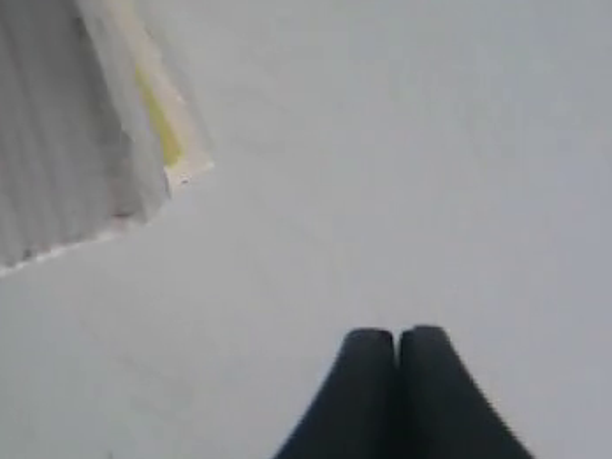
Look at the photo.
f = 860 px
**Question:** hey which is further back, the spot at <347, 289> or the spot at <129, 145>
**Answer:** The spot at <347, 289>, by depth.

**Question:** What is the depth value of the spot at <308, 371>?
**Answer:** The camera is 334 millimetres from the spot at <308, 371>.

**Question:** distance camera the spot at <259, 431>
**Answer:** It's about 335 millimetres away.

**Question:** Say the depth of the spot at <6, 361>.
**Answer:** I'd say 326 millimetres.

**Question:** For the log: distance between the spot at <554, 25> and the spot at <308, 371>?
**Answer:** Straight line: 164 millimetres.

